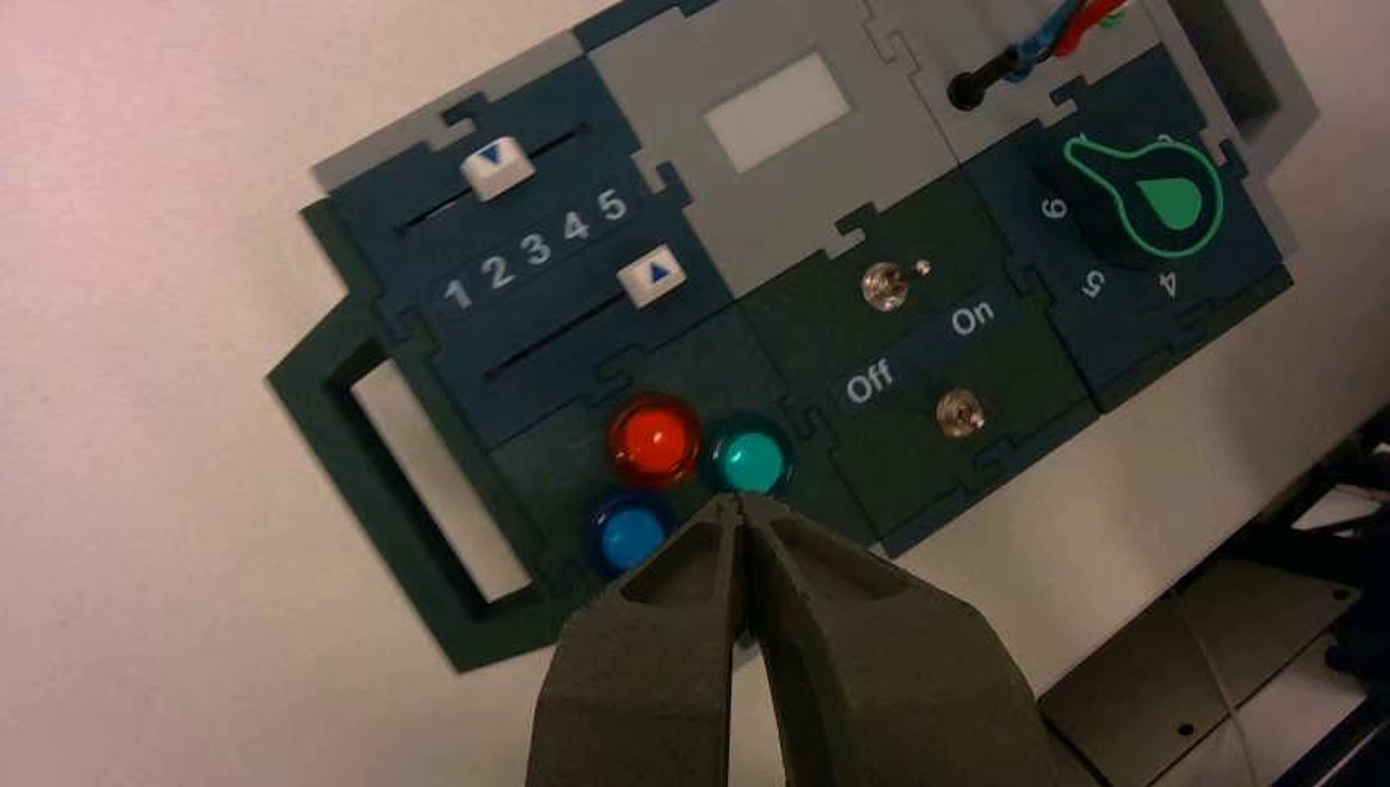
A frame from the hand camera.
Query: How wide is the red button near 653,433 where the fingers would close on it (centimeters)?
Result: 3.1 cm
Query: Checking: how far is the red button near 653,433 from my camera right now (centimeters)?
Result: 23.7 cm
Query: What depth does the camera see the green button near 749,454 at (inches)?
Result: 9.4 in
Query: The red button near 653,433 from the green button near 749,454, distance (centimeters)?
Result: 3.3 cm
